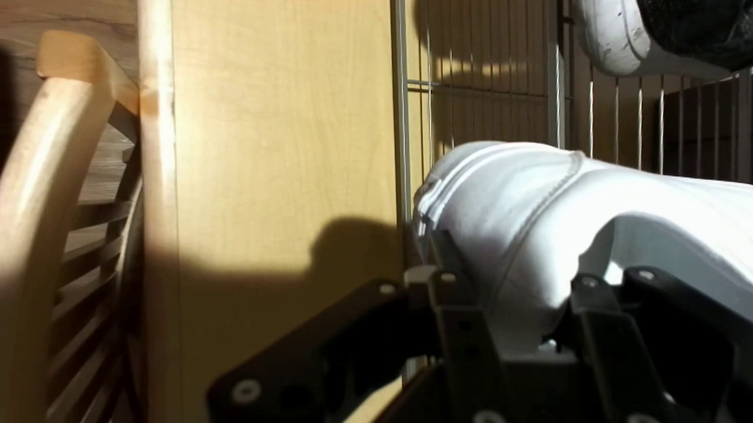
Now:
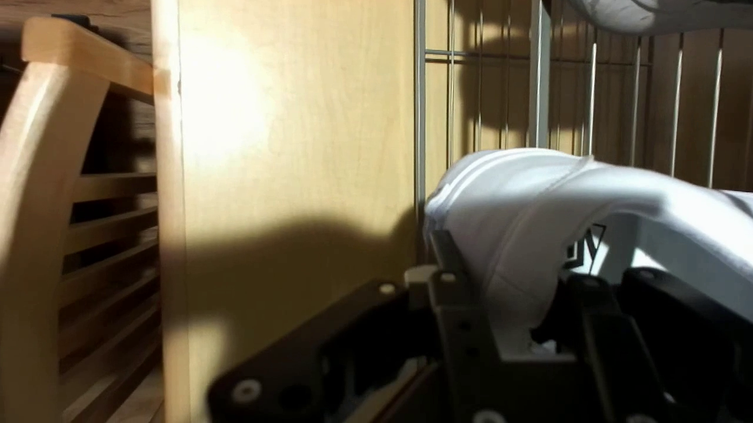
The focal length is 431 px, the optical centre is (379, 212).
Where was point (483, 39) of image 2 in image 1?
[453, 72]
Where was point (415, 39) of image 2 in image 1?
[394, 70]
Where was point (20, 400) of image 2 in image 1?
out of view
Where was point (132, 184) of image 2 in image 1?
[102, 211]
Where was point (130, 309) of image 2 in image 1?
[90, 352]
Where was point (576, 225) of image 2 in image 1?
moved
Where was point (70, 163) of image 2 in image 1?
[74, 187]
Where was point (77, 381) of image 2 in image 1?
out of view
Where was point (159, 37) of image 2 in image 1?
[150, 57]
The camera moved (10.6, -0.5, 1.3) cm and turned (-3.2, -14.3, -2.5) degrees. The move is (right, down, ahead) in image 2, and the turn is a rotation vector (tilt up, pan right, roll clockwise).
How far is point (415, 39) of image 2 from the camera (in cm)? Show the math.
Match in image 1: (394, 70)
Lens distortion: small
Corrected for the turn = (394, 70) rotated by (3.2, 14.3, 2.5) degrees = (514, 39)
Shift in x = 514 - 415 = 99 px
Pixels from centre = 514 - 379 = 135 px
Depth = (focal length * move right - pixels from centre * move ahead) / shift = (431 * 10.6 - 135 * 1.3) / 99 = (4568.6 - 175.5) / 99 = 4393.1 / 99 = 44.4 cm
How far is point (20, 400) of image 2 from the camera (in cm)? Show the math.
Match in image 1: out of view, so can't triangulate
Estimated depth ≈ 31.6 cm
